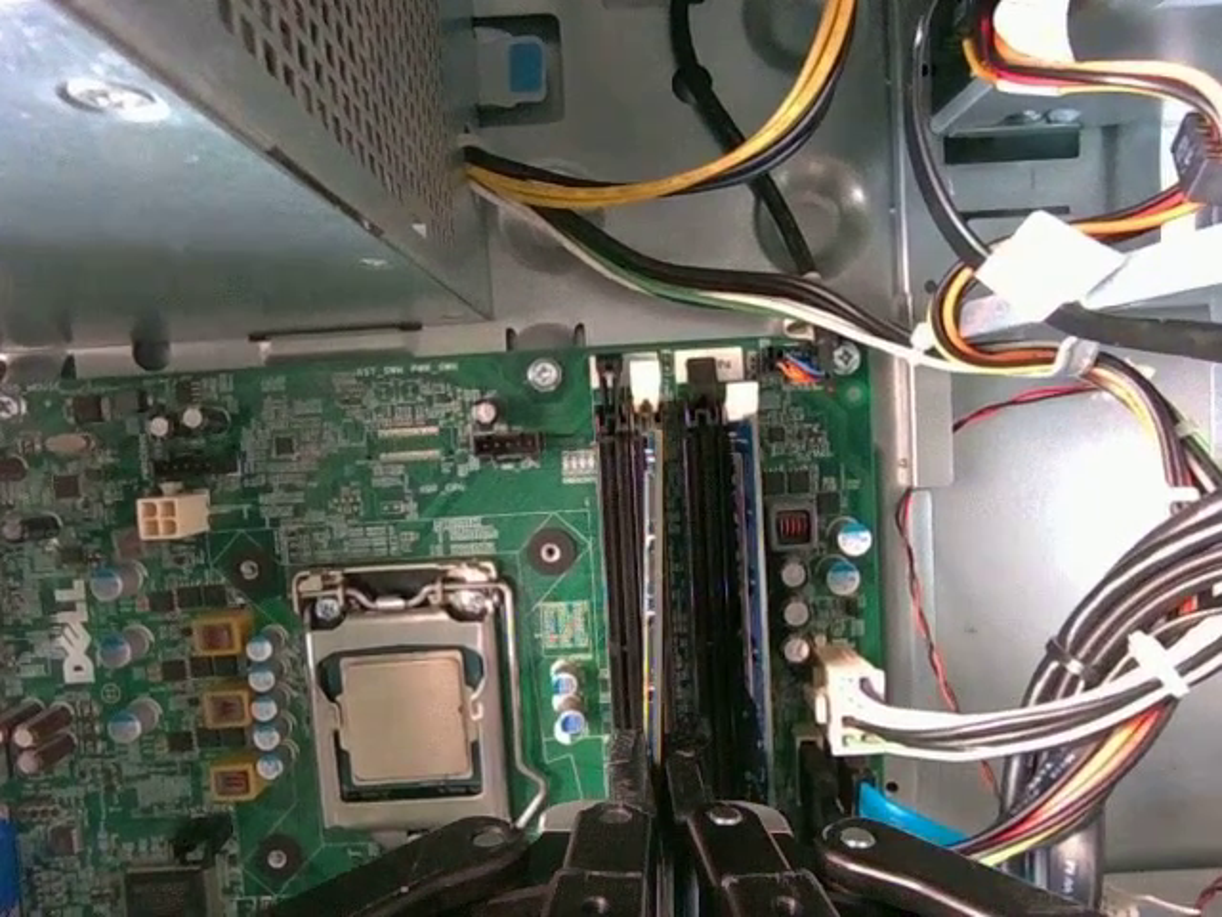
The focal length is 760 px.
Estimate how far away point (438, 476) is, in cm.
18.6
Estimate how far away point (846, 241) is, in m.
0.192
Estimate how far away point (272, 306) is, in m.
0.152
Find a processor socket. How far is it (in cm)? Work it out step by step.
Pixel: (403, 717)
Endpoints: (312, 702), (501, 693)
Span in pixels = √((501 - 312)² + (702 - 693)²) = 189 px
True span ≈ 4.6 cm
Distance from the camera = focal length · true span / span in pixels = 760 · 4.6 / 189 = 18.5 cm
